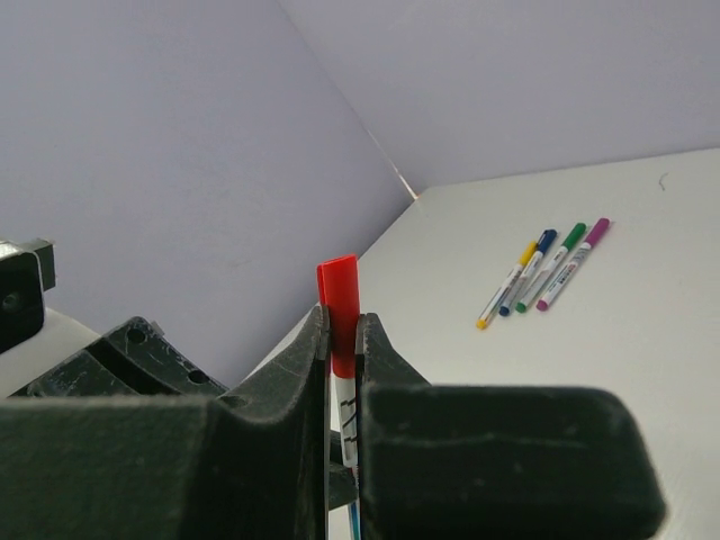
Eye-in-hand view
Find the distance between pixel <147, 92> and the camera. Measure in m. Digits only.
0.697
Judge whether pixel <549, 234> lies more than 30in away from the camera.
no
